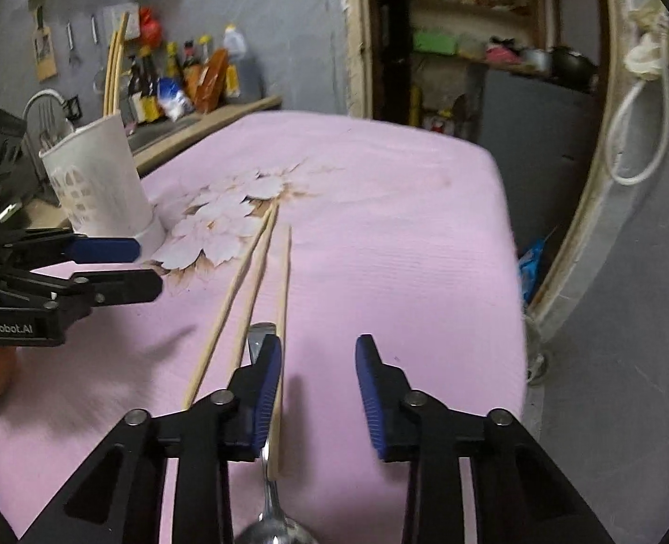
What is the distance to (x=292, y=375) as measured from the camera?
0.479 ft

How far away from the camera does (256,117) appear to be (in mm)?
507

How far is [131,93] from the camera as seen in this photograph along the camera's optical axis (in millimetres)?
629

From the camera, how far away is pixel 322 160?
33.8cm

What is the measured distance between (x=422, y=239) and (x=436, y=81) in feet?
6.114

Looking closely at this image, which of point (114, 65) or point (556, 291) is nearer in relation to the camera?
point (114, 65)

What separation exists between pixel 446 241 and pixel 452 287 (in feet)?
0.156

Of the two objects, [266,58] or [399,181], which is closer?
[399,181]

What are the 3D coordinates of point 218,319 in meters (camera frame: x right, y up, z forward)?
(-0.073, -0.030, 0.172)

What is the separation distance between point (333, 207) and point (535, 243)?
1.131 metres

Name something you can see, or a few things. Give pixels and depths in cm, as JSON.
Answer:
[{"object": "white utensil holder", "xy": [100, 178], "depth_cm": 16.7}, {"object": "spoon", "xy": [270, 510], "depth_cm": 9.4}]

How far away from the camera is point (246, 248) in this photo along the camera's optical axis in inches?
8.89

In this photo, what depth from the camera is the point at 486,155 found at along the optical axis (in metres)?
0.379

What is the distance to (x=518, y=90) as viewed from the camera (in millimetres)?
707

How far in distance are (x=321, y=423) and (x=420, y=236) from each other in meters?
0.155

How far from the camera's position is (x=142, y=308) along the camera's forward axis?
0.583 feet

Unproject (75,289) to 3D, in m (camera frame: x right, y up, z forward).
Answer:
(-0.119, -0.009, 0.094)

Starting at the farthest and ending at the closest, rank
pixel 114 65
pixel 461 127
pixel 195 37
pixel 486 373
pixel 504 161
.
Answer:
pixel 461 127 → pixel 504 161 → pixel 195 37 → pixel 114 65 → pixel 486 373
